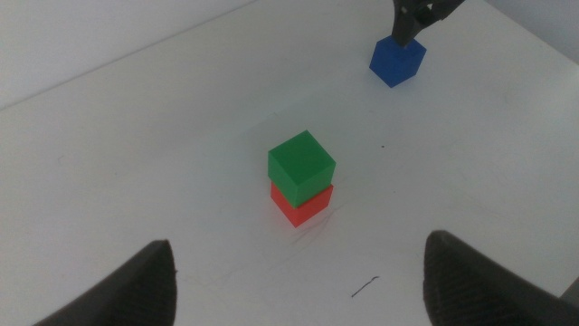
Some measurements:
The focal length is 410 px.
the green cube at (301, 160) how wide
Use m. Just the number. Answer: 0.065
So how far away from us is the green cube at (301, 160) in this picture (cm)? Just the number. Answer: 40.8
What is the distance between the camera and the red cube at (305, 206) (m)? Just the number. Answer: 0.446
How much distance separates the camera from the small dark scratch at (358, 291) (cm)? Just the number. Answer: 44.8
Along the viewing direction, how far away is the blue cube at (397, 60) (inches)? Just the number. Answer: 23.0
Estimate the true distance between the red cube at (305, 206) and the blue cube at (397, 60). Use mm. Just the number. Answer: 274
